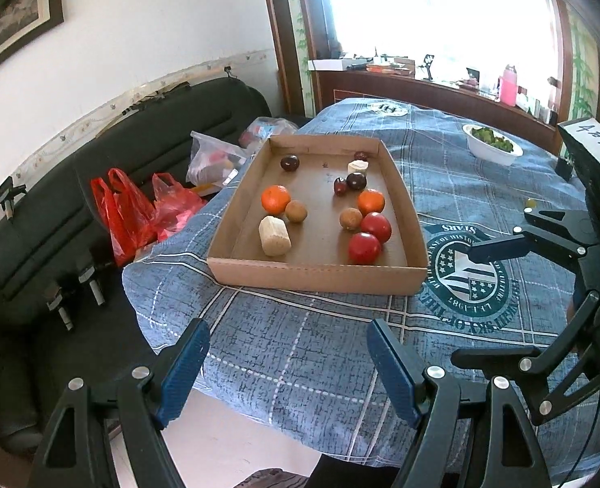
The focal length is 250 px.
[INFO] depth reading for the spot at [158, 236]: 757 mm
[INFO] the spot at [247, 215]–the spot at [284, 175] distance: 105 mm
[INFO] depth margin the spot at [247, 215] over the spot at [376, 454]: 186 mm
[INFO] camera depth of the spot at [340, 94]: 1104 mm
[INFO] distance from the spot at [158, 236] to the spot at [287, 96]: 1146 mm
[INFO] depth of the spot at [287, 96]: 1363 mm
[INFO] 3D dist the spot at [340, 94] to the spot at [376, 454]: 1344 mm
